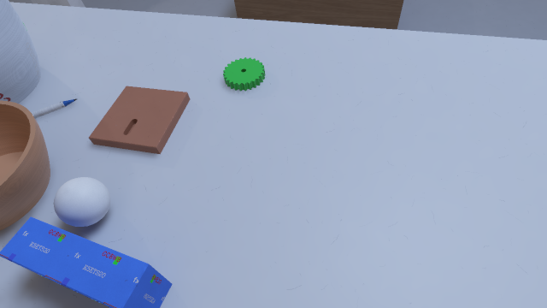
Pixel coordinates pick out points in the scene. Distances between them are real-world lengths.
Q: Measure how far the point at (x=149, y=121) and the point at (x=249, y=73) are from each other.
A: around 12.6 centimetres
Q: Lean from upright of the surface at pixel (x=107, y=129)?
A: around 90°
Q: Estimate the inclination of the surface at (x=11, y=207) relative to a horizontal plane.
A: around 68°
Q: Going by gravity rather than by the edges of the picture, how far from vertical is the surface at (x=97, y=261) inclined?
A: around 90°
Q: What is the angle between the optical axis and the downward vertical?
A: around 37°
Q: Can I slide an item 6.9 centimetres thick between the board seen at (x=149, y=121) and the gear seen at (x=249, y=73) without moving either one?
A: no
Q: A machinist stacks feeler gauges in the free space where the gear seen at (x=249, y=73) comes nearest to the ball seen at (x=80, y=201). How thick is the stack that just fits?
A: around 17.4 centimetres
